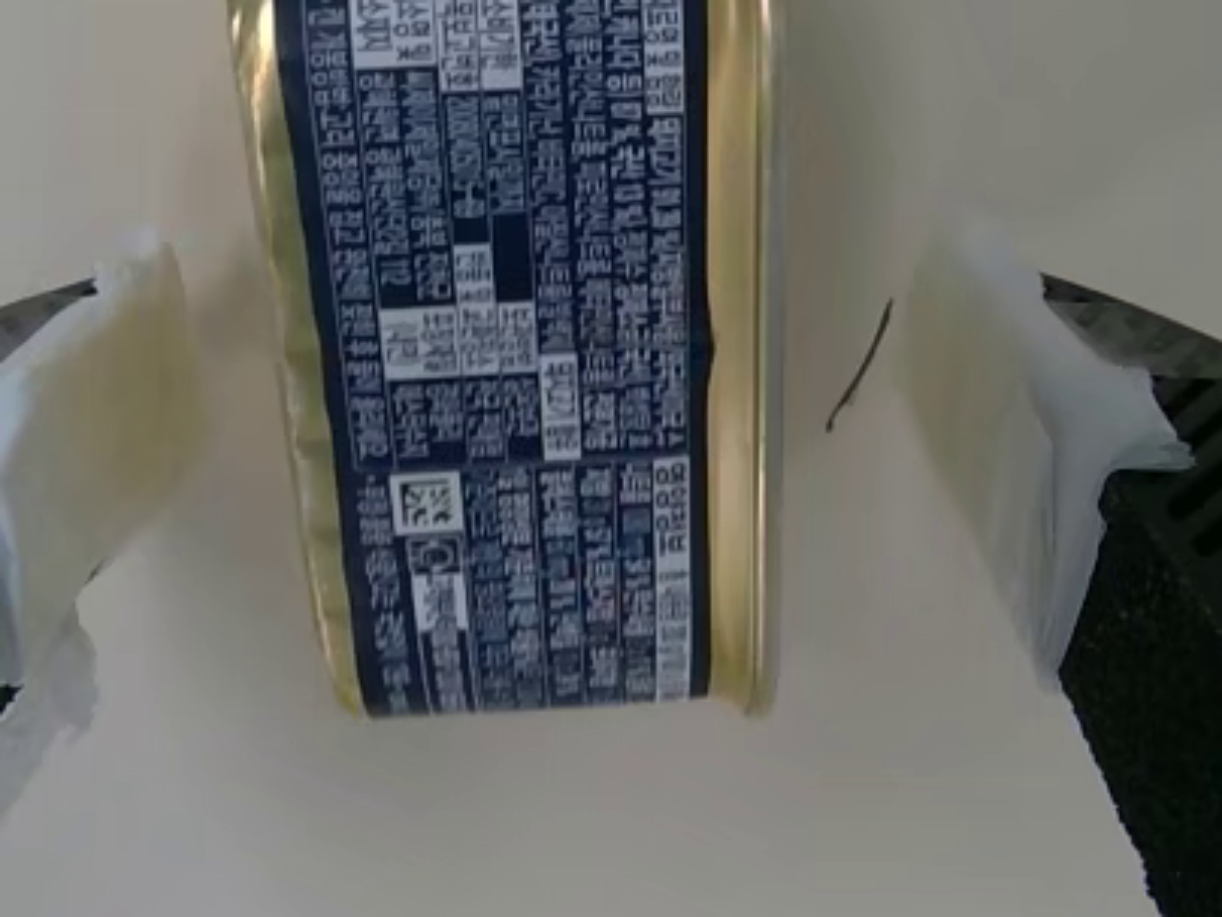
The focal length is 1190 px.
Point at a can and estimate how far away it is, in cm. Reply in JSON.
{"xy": [512, 86], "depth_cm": 10.5}
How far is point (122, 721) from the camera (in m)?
0.178
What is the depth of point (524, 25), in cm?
10.4
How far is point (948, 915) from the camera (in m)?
0.218
